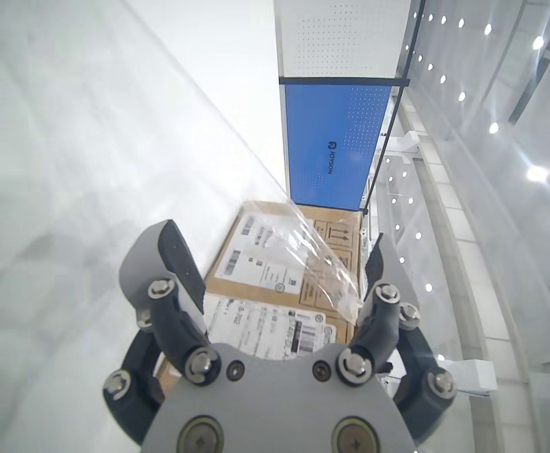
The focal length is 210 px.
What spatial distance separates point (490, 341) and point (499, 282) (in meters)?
1.937

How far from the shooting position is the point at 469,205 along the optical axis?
750.2 cm

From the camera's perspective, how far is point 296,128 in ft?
7.002

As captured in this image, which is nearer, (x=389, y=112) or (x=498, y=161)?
(x=389, y=112)

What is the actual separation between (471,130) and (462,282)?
5.591m

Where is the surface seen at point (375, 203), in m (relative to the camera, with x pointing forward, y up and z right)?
(9.313, 1.044, 4.349)

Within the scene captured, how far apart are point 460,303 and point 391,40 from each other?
8.528m

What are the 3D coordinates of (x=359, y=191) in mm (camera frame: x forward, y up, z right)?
(2470, 427, 950)

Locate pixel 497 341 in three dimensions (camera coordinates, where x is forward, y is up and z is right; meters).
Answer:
(5.257, -3.306, 6.217)

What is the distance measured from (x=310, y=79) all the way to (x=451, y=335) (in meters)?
8.871

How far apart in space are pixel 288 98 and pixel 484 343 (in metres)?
8.178

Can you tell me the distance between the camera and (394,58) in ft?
4.940

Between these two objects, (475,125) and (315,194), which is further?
(475,125)

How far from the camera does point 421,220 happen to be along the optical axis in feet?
28.223

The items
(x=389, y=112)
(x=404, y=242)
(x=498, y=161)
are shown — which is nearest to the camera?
(x=389, y=112)

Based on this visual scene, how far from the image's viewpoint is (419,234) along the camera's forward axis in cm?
848.9

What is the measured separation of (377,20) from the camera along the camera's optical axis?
1363mm

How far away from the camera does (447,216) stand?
779.3cm

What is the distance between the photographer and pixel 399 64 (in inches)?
62.14

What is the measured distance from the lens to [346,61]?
63.34 inches

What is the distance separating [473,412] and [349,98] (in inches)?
324.58

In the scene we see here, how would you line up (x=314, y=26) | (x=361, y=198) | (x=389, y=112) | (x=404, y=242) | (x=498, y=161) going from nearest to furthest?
(x=314, y=26), (x=389, y=112), (x=361, y=198), (x=498, y=161), (x=404, y=242)

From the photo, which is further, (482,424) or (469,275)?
(469,275)
